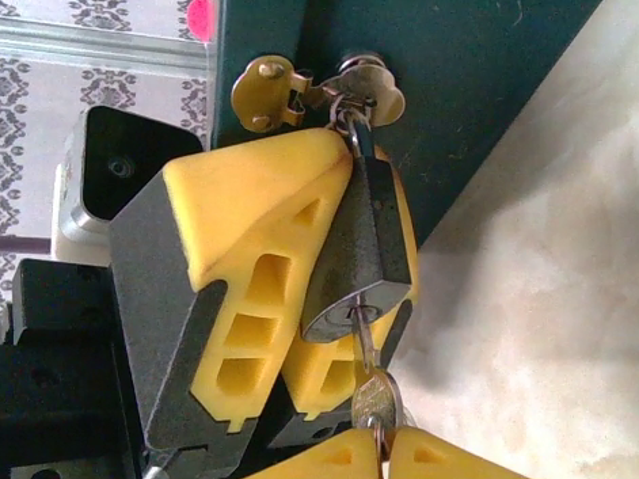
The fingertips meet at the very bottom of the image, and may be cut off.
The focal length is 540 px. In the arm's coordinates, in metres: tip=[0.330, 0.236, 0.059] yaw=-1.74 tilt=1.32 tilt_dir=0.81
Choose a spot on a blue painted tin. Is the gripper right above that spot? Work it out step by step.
Blue painted tin: at (470, 19)
Where the gripper would land: (604, 437)
Gap right in the picture ≈ 0.001 m
Gap up in the picture ≈ 0.085 m
Picture right, in the arm's axes = (cos(yaw), sin(yaw)) = (cos(-1.74), sin(-1.74)) = (-0.168, -0.986)
Picture up, in the arm's axes = (-sin(yaw), cos(yaw)) = (0.986, -0.168)
Move = gap right · picture right + gap up · picture up = 0.001 · (-0.168, -0.986) + 0.085 · (0.986, -0.168) = (0.084, -0.015) m
Goal = tip + move = (0.330, 0.236) + (0.084, -0.015) = (0.414, 0.221) m
Distance to move = √(0.084² + (-0.015)²) = 0.085 m
Lined up (within 0.02 m)? 0.085 ≥ 0.02, so no
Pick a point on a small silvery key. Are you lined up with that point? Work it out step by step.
Small silvery key: at (375, 396)
Where the gripper would land: (604, 437)
Gap right in the picture ≈ 0.001 m
Gap up in the picture ≈ 0.011 m
Picture right, in the arm's axes = (cos(yaw), sin(yaw)) = (cos(-1.74), sin(-1.74)) = (-0.168, -0.986)
Picture up, in the arm's axes = (-sin(yaw), cos(yaw)) = (0.986, -0.168)
Move = gap right · picture right + gap up · picture up = 0.001 · (-0.168, -0.986) + 0.011 · (0.986, -0.168) = (0.011, -0.003) m
Goal = tip + move = (0.330, 0.236) + (0.011, -0.003) = (0.341, 0.233) m
Distance to move = √(0.011² + (-0.003)²) = 0.011 m
Lined up (within 0.02 m)? 0.011 < 0.02, so yes
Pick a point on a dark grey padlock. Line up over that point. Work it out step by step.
Dark grey padlock: at (372, 243)
Where the gripper would land: (604, 437)
Gap right in the picture ≈ -0.001 m
Gap up in the picture ≈ 0.038 m
Picture right, in the arm's axes = (cos(yaw), sin(yaw)) = (cos(-1.74), sin(-1.74)) = (-0.168, -0.986)
Picture up, in the arm's axes = (-sin(yaw), cos(yaw)) = (0.986, -0.168)
Move = gap right · picture right + gap up · picture up = -0.001 · (-0.168, -0.986) + 0.038 · (0.986, -0.168) = (0.038, -0.005) m
Goal = tip + move = (0.330, 0.236) + (0.038, -0.005) = (0.368, 0.231) m
Distance to move = √(0.038² + (-0.005)²) = 0.038 m
Lined up to begin with (within 0.02 m)? 0.038 ≥ 0.02, so no
